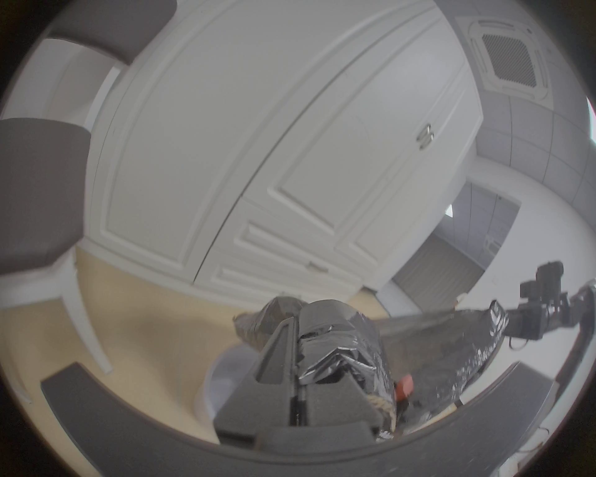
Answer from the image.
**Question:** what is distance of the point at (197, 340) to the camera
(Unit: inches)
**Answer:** 16.5 inches

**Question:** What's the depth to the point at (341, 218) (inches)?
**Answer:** 21.8 inches

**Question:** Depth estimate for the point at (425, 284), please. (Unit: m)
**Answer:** 4.798 meters

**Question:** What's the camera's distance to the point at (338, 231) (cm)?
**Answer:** 58.6 centimeters

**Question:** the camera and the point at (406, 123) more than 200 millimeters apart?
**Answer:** Yes

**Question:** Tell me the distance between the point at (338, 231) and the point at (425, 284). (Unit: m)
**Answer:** 6.416 meters

